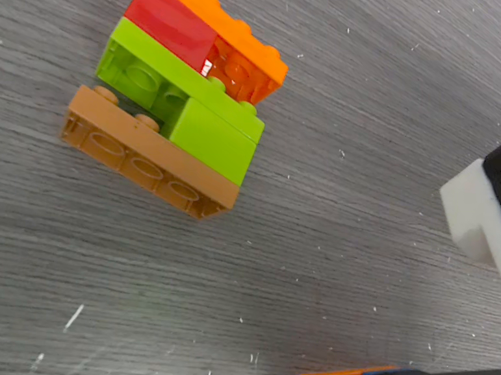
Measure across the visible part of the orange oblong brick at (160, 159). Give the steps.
True size ≈ 6.3 cm
Edges: (69, 105), (233, 203)
Size in the image = √((233 - 69)² + (203 - 105)²) = 191 px
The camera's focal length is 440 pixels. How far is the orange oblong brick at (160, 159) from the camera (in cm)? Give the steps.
Depth = focal length × true size / size in the image = 440 × 6.3 / 191 = 14.5 cm
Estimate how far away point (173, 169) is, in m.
0.157
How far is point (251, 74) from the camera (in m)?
0.189
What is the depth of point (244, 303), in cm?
20.1
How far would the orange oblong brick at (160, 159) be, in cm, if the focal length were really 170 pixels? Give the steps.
Depth = focal length × true size / size in the image = 170 × 6.3 / 191 = 5.6 cm
